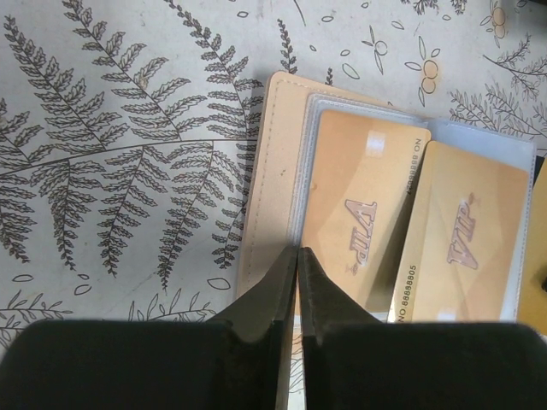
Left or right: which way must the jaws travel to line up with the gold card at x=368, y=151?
right

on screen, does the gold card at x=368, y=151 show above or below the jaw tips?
above

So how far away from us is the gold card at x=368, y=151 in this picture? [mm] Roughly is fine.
154mm

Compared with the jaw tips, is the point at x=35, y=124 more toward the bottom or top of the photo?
top

